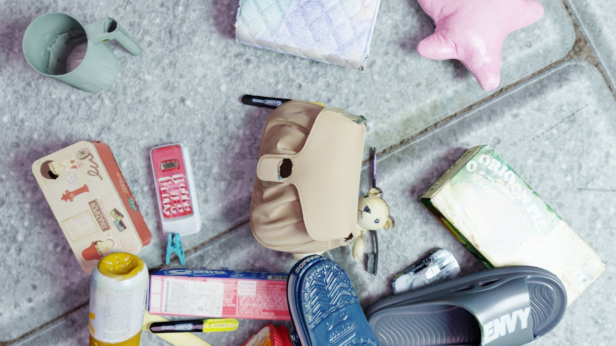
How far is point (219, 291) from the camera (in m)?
0.592
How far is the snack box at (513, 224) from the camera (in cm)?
62.5
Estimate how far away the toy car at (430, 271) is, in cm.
63.7
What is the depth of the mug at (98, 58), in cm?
60.6
